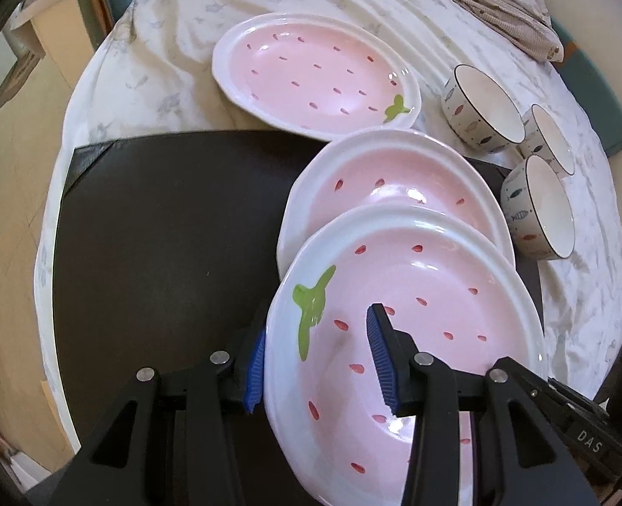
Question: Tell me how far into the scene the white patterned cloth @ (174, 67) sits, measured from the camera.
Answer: 173 millimetres

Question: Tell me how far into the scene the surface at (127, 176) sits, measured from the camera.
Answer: 152 millimetres

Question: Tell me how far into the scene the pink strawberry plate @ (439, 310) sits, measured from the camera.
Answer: 149 millimetres

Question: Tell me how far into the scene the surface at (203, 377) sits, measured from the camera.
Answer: 68 millimetres

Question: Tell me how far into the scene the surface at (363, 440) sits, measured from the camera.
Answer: 103 millimetres

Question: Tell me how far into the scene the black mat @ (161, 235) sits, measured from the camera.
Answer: 153 millimetres

